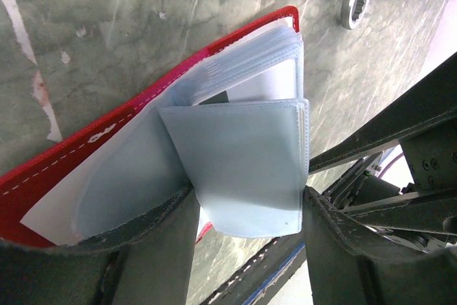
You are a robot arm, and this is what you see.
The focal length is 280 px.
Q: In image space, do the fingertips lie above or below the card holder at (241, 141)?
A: below
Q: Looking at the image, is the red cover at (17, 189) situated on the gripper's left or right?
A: left
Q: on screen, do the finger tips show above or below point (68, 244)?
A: above
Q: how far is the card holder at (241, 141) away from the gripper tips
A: 4.4 cm
